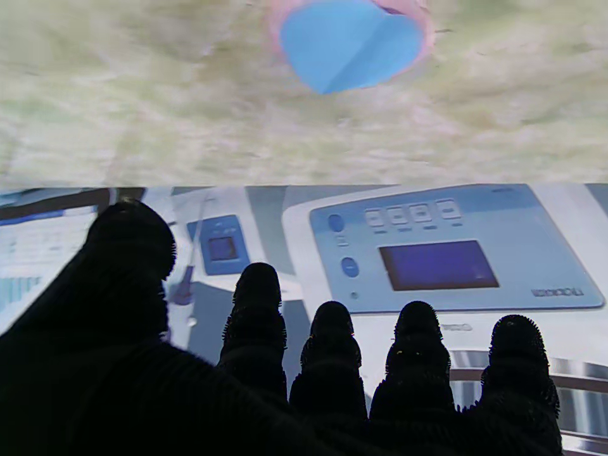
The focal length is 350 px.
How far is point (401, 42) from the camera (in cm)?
18.9
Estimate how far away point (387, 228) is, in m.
0.493
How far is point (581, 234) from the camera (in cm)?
43.1
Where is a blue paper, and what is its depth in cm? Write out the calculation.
Location: (351, 44)
Endpoints: (286, 53), (421, 30)
Apparent span = √((421 − 286)² + (53 − 30)²) = 137 px
Real span ≈ 7.7 cm
Distance from the camera = focal length × real span / apparent span = 350 × 7.7 / 137 = 19.7 cm
